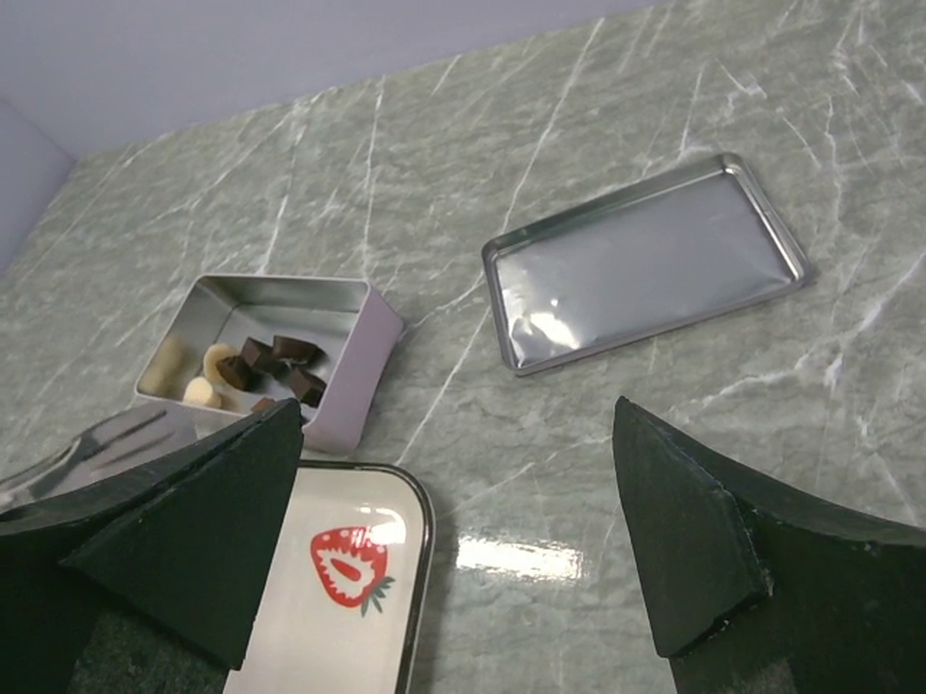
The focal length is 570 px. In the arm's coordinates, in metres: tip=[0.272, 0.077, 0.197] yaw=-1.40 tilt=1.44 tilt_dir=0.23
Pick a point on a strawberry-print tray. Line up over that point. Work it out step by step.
Strawberry-print tray: pixel (339, 615)
Spot straight below the gripper: (607, 555)
Error right in the picture ≈ -0.161 m
Error up in the picture ≈ -0.026 m
Picture right, in the arm's axes = (cos(yaw), sin(yaw)) = (cos(-1.40), sin(-1.40)) = (0.170, -0.985)
Picture up, in the arm's axes = (-sin(yaw), cos(yaw)) = (0.985, 0.170)
Move = error right * picture right + error up * picture up = -0.161 * (0.170, -0.985) + (-0.026) * (0.985, 0.170) = (-0.053, 0.154) m
Target = tip + move = (0.272, 0.077) + (-0.053, 0.154) = (0.219, 0.231) m
Distance to move = sqrt((-0.053)^2 + 0.154^2) = 0.163 m
Already lined up (within 0.02 m)? 0.163 >= 0.02, so no
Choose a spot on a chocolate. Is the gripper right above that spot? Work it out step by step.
Chocolate: pixel (233, 369)
Spot straight below the gripper: (607, 555)
Error right in the picture ≈ -0.273 m
Error up in the picture ≈ 0.153 m
Picture right, in the arm's axes = (cos(yaw), sin(yaw)) = (cos(-1.40), sin(-1.40)) = (0.170, -0.985)
Picture up, in the arm's axes = (-sin(yaw), cos(yaw)) = (0.985, 0.170)
Move = error right * picture right + error up * picture up = -0.273 * (0.170, -0.985) + 0.153 * (0.985, 0.170) = (0.104, 0.295) m
Target = tip + move = (0.272, 0.077) + (0.104, 0.295) = (0.376, 0.372) m
Distance to move = sqrt(0.104^2 + 0.295^2) = 0.313 m
Lined up (within 0.02 m)? 0.313 >= 0.02, so no
